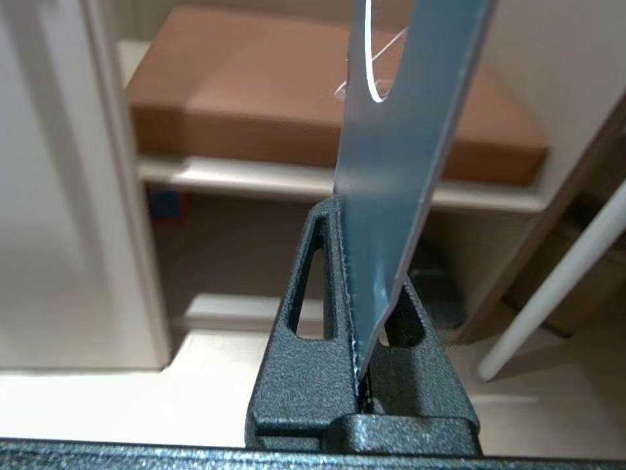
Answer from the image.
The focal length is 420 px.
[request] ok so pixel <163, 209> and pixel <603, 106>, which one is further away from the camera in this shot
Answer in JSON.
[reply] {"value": "pixel <163, 209>"}
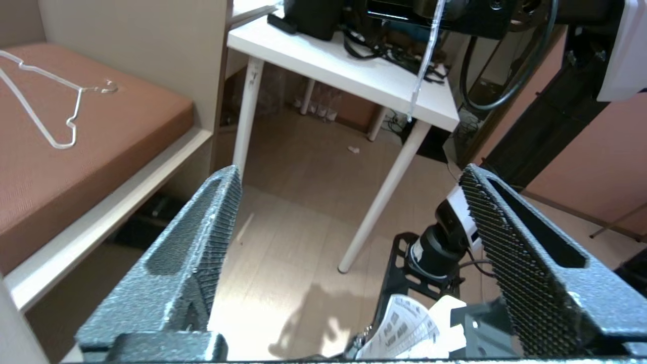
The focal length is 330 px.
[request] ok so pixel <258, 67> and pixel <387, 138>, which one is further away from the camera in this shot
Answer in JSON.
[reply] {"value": "pixel <387, 138>"}
